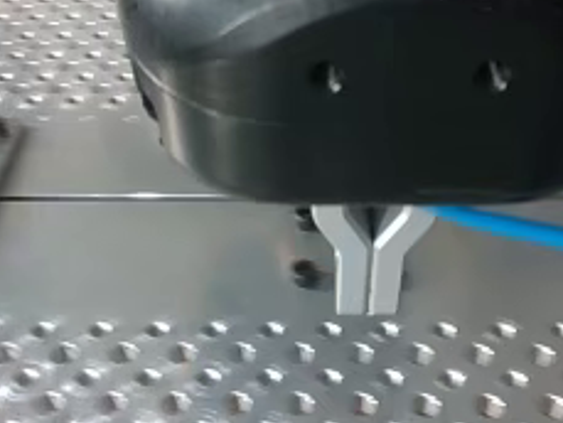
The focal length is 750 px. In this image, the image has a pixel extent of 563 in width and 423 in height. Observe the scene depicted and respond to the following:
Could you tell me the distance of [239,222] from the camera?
0.980 ft

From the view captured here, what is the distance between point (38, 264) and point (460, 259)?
0.525 ft

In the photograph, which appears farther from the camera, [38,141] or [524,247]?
[38,141]

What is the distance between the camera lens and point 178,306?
268mm

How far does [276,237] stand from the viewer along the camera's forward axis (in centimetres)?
29.1

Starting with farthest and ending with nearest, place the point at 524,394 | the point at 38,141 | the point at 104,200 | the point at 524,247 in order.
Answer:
the point at 38,141 > the point at 104,200 > the point at 524,247 > the point at 524,394

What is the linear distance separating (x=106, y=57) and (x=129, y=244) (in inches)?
5.53

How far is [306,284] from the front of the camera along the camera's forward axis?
0.272m

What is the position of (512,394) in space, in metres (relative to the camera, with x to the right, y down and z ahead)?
(0.074, 0.058, 0.233)

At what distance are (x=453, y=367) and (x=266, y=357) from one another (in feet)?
0.204

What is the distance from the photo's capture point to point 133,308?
0.268 meters

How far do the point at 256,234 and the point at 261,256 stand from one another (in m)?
0.013

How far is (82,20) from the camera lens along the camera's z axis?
1.394 ft

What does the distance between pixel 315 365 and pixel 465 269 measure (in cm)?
7.0

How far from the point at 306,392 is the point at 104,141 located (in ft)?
0.534

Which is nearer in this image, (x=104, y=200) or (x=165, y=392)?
(x=165, y=392)

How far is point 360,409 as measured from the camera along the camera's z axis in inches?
9.13

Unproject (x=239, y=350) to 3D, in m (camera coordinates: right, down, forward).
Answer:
(-0.014, 0.047, 0.252)

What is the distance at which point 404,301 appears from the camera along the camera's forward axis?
26.4 cm

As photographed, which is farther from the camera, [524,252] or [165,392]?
[524,252]

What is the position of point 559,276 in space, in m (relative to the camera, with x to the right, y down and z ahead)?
(0.101, 0.024, 0.268)

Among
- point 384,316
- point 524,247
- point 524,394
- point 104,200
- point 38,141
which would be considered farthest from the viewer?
point 38,141

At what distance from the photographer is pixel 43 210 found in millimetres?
310
